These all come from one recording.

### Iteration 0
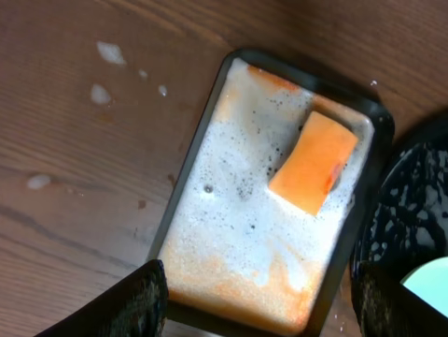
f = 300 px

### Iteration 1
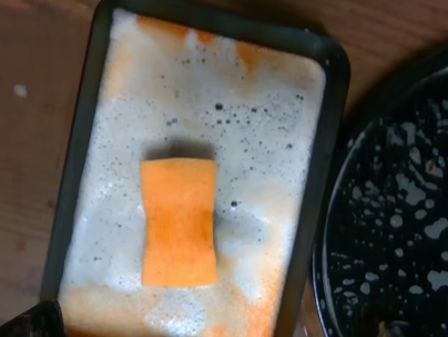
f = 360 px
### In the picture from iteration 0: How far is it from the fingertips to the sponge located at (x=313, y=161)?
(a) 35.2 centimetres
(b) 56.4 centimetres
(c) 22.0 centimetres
(c) 22.0 centimetres

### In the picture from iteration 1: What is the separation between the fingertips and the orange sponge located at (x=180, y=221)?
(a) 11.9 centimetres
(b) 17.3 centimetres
(b) 17.3 centimetres

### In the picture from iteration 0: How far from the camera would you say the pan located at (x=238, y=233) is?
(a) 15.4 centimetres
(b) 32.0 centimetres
(b) 32.0 centimetres

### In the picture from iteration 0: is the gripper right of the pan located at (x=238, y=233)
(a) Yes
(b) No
(a) Yes

